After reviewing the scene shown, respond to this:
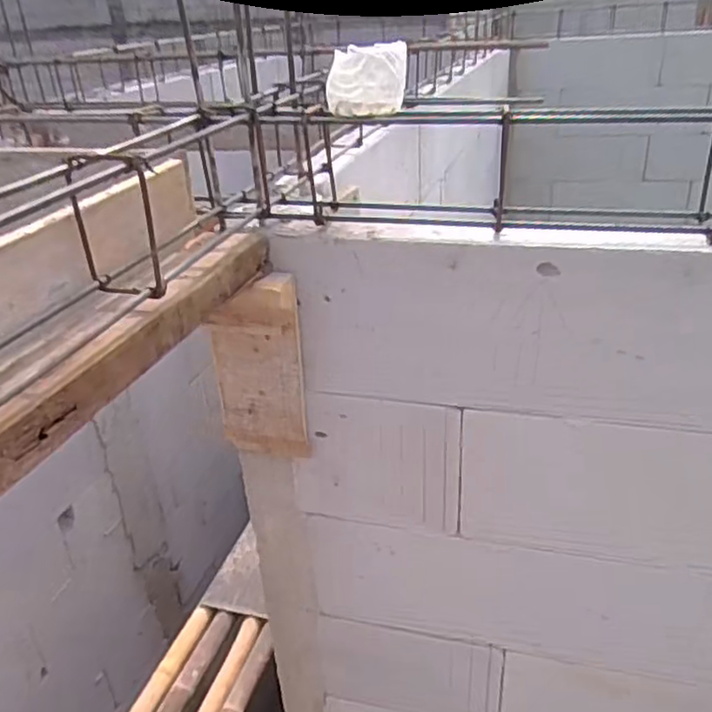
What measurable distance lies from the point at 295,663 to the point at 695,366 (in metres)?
0.80

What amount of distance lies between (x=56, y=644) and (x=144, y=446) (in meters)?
0.63

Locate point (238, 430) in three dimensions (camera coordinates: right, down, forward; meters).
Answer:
(-0.153, 0.097, 0.853)

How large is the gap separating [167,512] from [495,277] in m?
1.99

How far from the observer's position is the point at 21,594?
175.8 centimetres

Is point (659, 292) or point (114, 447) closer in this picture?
point (659, 292)

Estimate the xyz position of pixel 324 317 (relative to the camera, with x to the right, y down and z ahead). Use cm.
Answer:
(-3.7, -4.5, 75.5)

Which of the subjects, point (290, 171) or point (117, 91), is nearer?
point (290, 171)

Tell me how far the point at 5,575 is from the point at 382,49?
1.65 m

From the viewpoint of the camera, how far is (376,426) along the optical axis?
2.668 feet

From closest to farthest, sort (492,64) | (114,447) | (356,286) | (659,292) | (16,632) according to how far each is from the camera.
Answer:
(659,292) < (356,286) < (16,632) < (114,447) < (492,64)

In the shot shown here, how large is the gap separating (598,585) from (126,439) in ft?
5.18

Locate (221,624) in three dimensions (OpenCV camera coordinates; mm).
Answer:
(-378, 755, 1840)

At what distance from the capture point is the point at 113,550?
6.952ft

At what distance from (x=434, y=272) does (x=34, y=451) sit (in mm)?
423

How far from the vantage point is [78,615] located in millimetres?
1994

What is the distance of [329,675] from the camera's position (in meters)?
1.09

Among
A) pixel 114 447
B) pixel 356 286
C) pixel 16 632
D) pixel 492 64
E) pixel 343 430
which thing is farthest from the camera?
pixel 492 64

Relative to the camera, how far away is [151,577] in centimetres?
234.0

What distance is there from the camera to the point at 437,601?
0.95 metres

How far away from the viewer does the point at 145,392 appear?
6.959 ft

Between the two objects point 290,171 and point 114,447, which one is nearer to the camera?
point 290,171

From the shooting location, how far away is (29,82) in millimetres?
1659
